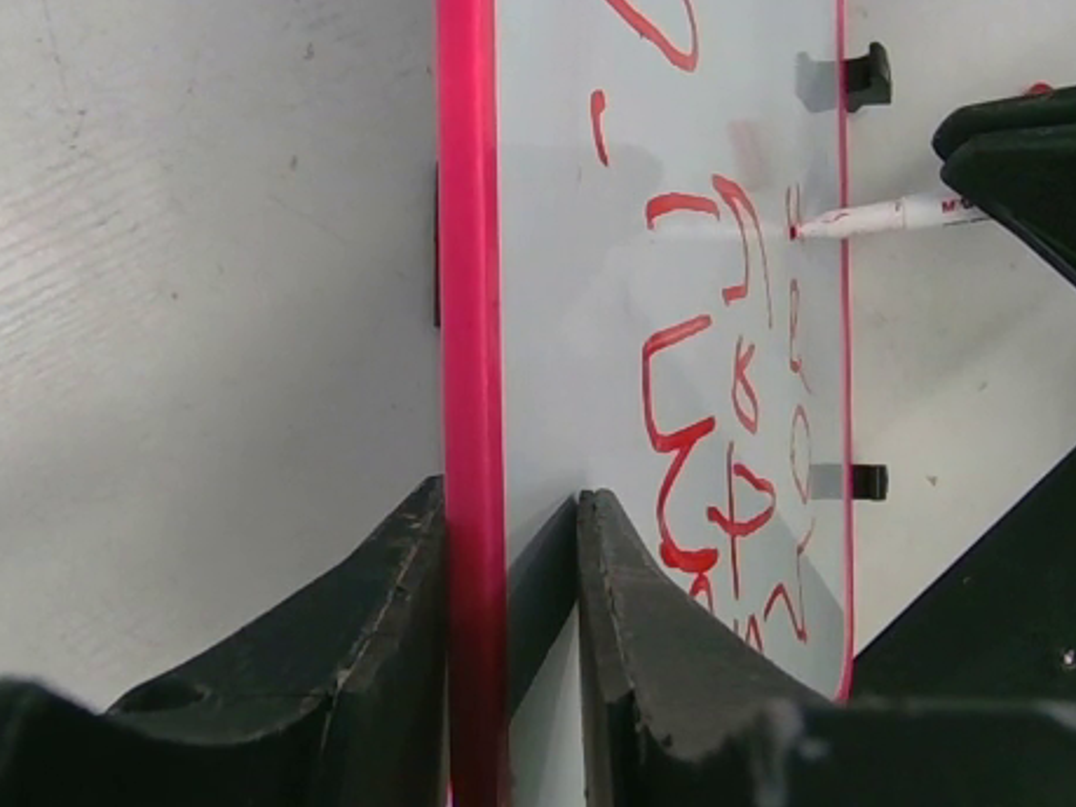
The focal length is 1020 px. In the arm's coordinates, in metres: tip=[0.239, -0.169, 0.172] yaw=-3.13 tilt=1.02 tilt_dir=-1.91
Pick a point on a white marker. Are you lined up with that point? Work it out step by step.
White marker: pixel (927, 209)
Going straight down, the gripper lands at: (262, 469)
Offset right in the picture ≈ 0.155 m
Offset up in the picture ≈ 0.073 m
Picture right, in the arm's axes = (cos(yaw), sin(yaw)) = (cos(-3.13), sin(-3.13)) = (-1.000, -0.012)
Picture up, in the arm's axes = (-sin(yaw), cos(yaw)) = (0.012, -1.000)
Move = offset right × picture right + offset up × picture up = 0.155 × (-1.000, -0.012) + 0.073 × (0.012, -1.000) = (-0.154, -0.075) m
Target = tip + move = (0.239, -0.169) + (-0.154, -0.075) = (0.085, -0.244) m
Length of the move = √((-0.154)² + (-0.075)²) = 0.171 m
Lined up (within 0.02 m)? 0.171 ≥ 0.02, so no
